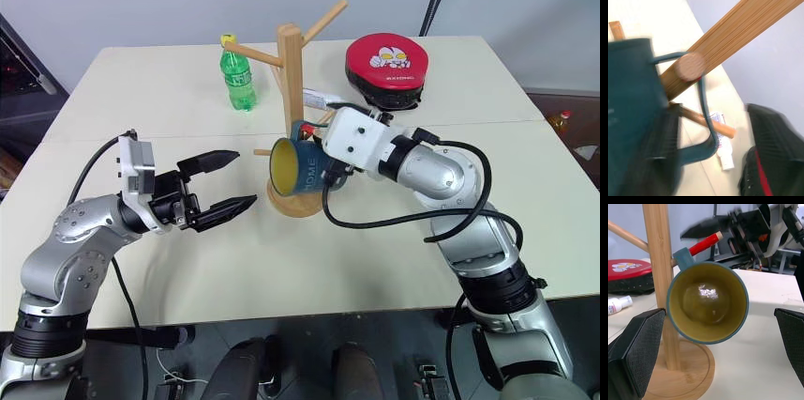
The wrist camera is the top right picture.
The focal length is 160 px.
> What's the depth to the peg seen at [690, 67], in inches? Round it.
4
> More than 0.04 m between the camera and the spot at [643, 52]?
yep
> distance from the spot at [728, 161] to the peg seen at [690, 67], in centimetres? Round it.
29
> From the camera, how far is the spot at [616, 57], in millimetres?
69
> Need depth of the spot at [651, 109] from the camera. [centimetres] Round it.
8
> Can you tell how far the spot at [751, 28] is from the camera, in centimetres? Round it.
10
